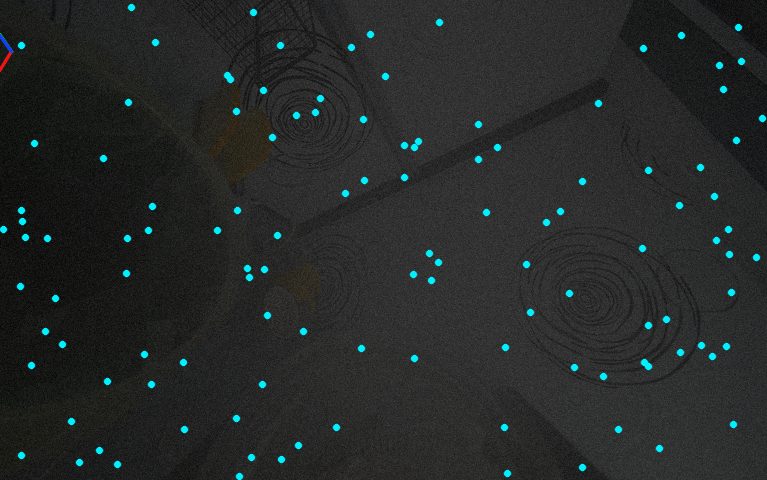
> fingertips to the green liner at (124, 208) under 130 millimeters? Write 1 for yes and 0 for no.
0
